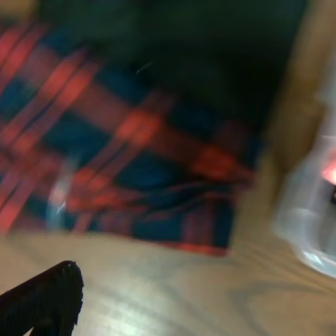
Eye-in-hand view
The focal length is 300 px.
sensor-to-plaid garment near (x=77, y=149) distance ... 0.301 m
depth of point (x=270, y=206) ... 0.320 m
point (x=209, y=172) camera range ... 0.291 m
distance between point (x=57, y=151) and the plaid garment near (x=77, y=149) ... 0.019 m
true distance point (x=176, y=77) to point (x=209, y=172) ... 0.120 m
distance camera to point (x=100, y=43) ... 0.346 m
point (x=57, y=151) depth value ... 0.303 m
